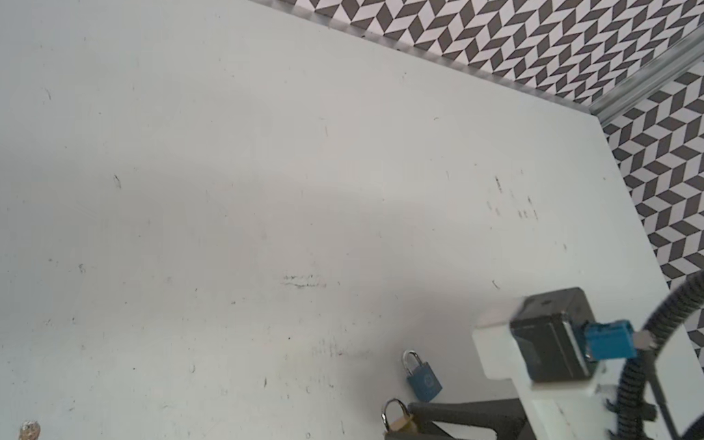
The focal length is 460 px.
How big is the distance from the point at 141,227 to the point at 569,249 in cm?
50.3

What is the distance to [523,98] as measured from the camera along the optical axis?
27.66 inches

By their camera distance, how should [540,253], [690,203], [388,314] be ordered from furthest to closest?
[690,203] → [540,253] → [388,314]

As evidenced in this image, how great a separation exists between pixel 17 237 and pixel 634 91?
0.872m

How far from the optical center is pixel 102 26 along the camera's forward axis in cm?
36.5

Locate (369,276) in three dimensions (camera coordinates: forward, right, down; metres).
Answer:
(0.409, 0.015, 0.049)

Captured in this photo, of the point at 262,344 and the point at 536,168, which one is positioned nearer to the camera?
the point at 262,344

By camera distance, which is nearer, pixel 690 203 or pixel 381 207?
pixel 381 207

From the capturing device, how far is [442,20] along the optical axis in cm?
60.9

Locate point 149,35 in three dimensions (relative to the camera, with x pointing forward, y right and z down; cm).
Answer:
(38.8, -17.3, -14.6)

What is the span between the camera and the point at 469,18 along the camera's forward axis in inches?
24.28

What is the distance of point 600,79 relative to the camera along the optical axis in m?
0.789

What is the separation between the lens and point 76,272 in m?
0.275

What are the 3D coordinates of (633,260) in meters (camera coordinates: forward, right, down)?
(0.676, 0.381, 0.054)

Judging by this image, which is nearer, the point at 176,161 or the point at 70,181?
the point at 70,181

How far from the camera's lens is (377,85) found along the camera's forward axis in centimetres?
53.2

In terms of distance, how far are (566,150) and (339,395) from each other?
1.724ft

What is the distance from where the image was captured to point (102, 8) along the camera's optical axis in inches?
14.69

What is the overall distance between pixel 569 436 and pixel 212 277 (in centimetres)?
23.5

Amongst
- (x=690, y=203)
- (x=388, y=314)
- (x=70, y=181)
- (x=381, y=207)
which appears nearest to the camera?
(x=70, y=181)

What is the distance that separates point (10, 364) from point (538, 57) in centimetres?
72.1

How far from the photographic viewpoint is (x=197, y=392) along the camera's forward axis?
0.285 meters

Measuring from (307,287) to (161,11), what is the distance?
0.868 ft
